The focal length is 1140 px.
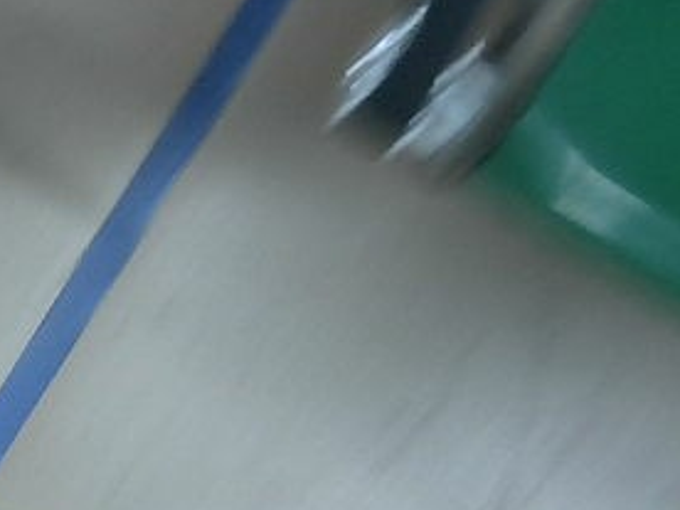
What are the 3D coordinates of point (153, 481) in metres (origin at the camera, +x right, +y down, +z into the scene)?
(-0.049, 0.060, 0.299)

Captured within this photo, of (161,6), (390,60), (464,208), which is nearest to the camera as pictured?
(390,60)

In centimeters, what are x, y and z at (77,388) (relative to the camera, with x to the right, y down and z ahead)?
(-6.8, 3.4, 29.2)

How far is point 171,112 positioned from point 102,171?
23mm

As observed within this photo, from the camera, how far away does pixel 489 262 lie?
0.298 meters

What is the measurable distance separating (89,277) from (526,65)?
12.7 centimetres

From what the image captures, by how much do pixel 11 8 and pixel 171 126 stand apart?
48mm

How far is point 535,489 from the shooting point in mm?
313

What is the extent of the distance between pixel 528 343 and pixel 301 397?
0.061m

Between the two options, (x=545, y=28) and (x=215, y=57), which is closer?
(x=545, y=28)

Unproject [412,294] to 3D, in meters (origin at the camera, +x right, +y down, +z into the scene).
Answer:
(0.019, 0.010, 0.298)

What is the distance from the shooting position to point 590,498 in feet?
1.036

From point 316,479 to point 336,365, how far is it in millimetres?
32

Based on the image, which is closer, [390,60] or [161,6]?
[390,60]

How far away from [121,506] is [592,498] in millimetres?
126

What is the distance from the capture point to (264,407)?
0.299 m

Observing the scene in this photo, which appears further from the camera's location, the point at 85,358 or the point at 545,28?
the point at 85,358

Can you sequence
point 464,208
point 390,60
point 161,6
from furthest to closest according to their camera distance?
point 464,208
point 161,6
point 390,60

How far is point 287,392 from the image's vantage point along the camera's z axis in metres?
0.299

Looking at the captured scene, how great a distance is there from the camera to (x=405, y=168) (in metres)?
0.290

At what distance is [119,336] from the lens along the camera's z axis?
290mm

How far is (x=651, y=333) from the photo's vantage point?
12.12 inches

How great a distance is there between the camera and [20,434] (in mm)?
292
